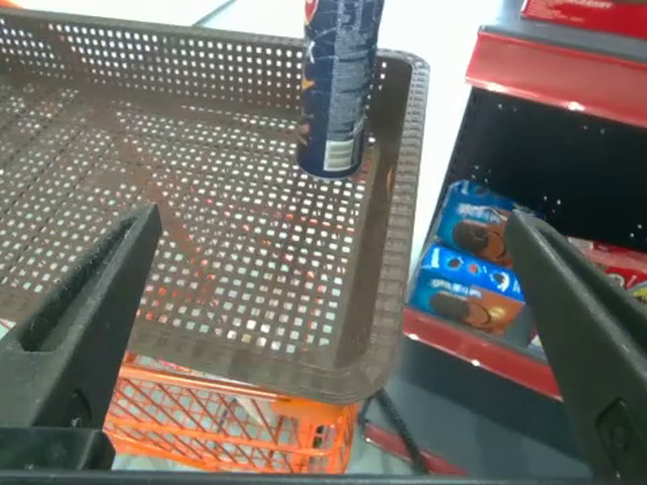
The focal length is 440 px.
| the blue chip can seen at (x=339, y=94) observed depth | 34.7 cm |
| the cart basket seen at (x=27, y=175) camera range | 41.1 cm |
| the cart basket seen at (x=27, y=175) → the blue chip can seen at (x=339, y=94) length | 31.2 cm |
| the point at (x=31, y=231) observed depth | 37.0 cm |
